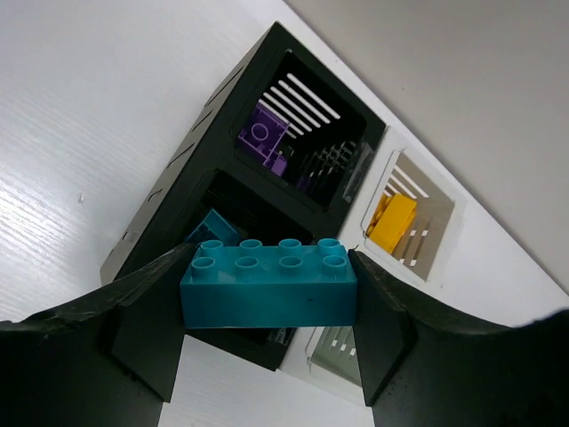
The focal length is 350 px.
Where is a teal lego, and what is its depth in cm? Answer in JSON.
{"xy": [268, 289], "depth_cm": 12.2}
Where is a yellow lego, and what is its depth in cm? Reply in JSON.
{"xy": [393, 221], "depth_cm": 29.6}
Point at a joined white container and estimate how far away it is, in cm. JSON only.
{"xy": [436, 231], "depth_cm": 29.0}
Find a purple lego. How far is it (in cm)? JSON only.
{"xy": [264, 143], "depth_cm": 26.1}
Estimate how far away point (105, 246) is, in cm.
27.9
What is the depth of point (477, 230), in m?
0.515
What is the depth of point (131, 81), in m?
0.294
